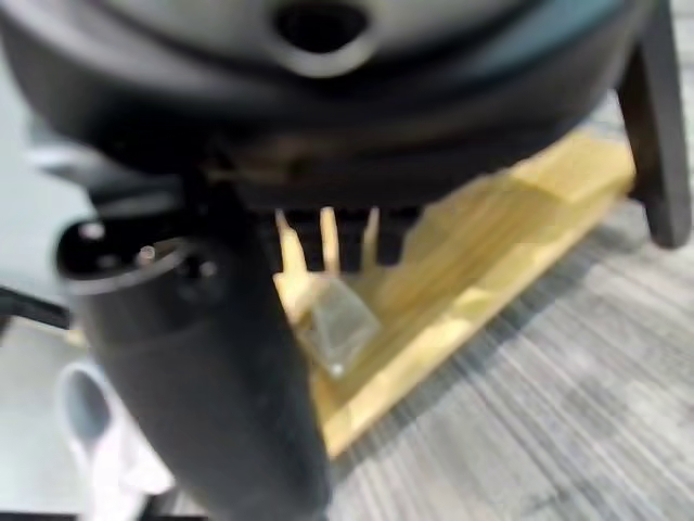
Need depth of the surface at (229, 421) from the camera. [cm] Roughly 7 centimetres
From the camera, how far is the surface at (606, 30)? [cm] Roughly 4 centimetres
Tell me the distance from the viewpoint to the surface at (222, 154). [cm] Roughly 5 centimetres
